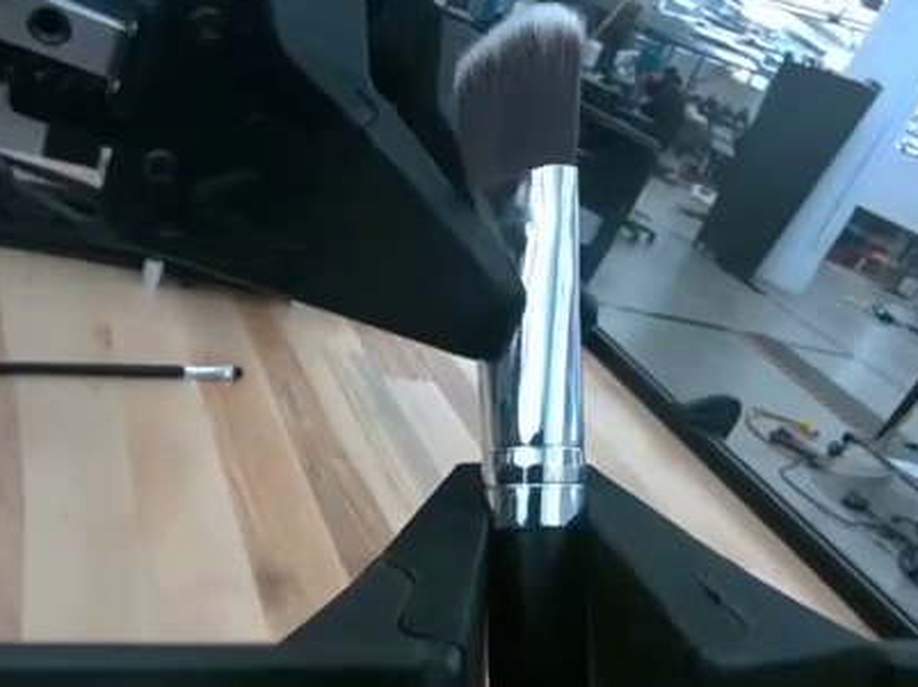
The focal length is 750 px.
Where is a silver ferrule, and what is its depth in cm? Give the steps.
Location: (530, 380)
Endpoints: (527, 181), (534, 526)
Apparent size = √((534 - 527)² + (526 - 181)²) = 345 px
True size ≈ 4.7 cm
Depth = focal length · true size / apparent size = 750 · 4.7 / 345 = 10.2 cm
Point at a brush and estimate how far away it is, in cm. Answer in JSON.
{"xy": [514, 81], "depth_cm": 10.4}
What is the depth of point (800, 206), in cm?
496.3
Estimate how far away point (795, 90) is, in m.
4.968
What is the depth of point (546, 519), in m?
0.090
